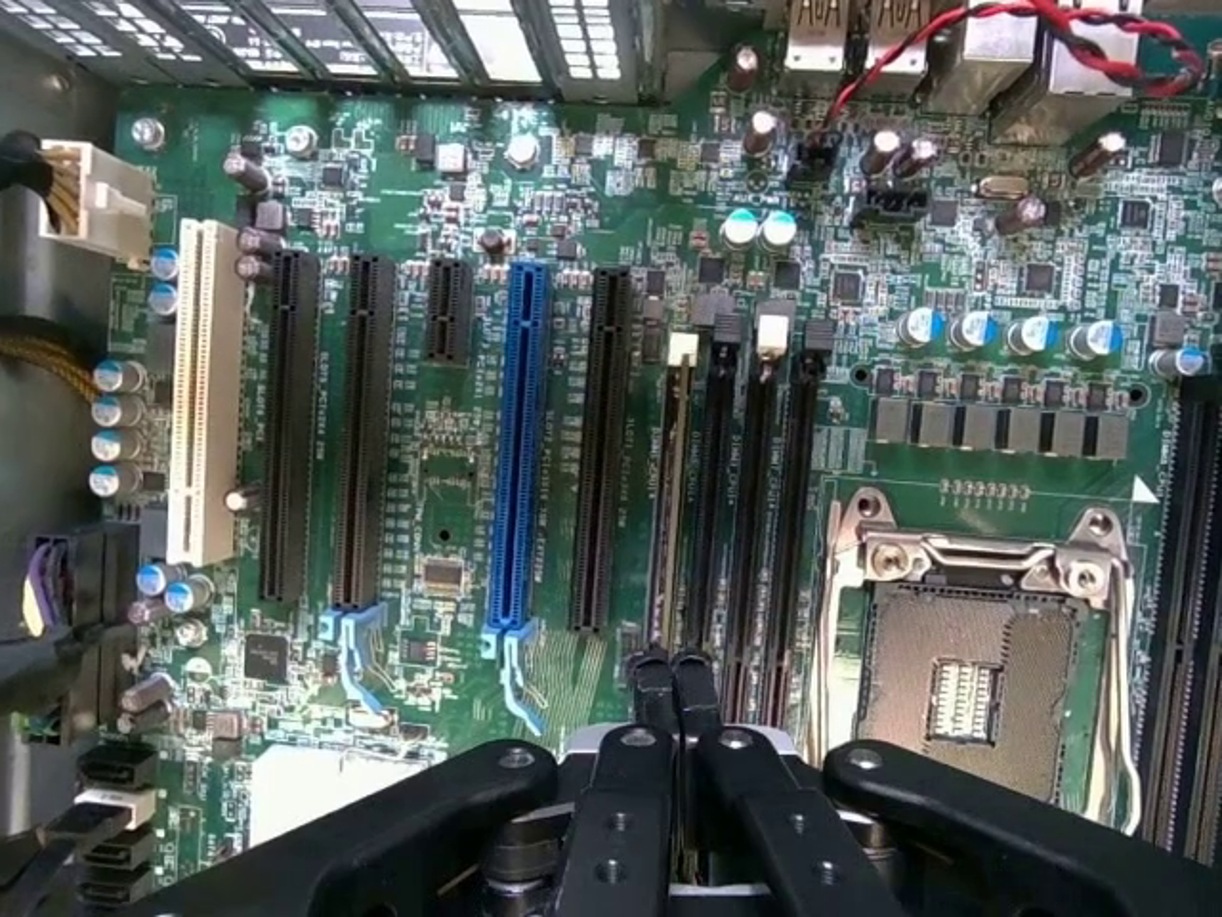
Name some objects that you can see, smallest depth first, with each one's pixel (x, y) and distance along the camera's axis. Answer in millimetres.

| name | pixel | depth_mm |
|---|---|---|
| white power connector | [115, 197] | 181 |
| green motherboard | [948, 329] | 185 |

